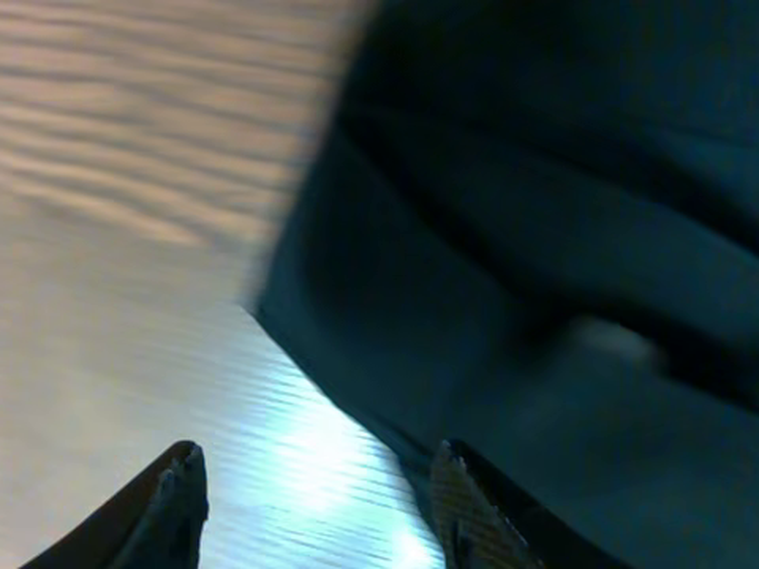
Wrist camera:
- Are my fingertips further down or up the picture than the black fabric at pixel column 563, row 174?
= down
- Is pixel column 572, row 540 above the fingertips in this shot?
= no
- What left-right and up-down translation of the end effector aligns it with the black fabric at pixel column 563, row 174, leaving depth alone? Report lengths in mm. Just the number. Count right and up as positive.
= (82, 30)
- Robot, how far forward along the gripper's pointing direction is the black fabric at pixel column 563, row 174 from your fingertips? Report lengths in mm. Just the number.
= 98
